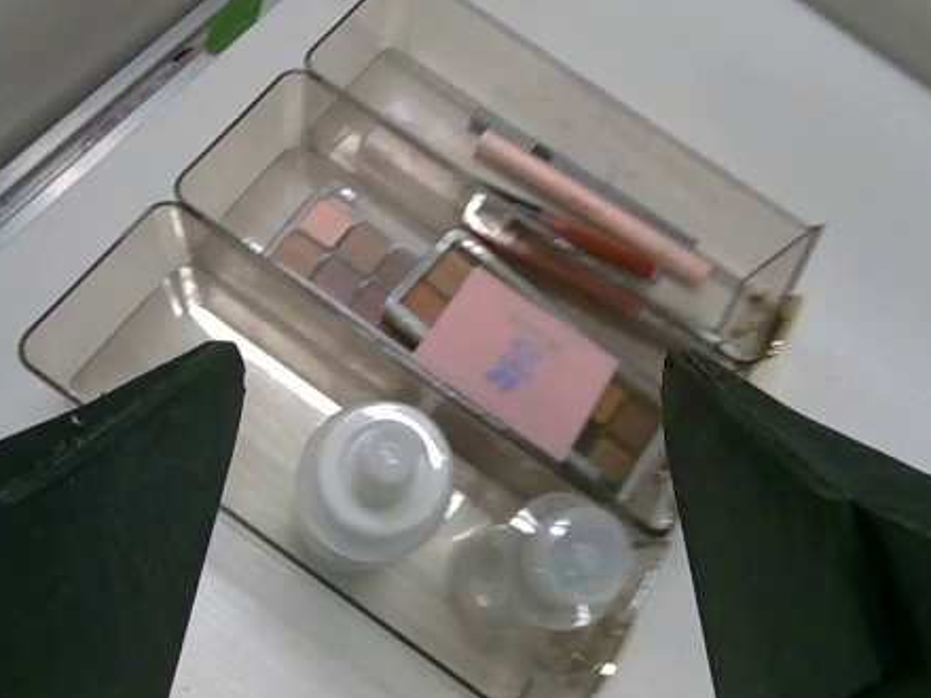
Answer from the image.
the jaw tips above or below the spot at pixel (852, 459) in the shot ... Above.
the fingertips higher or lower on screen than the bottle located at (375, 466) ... Higher.
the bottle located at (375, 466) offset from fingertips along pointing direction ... 0.8 centimeters.
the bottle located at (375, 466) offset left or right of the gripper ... Left by 2.0 centimeters.
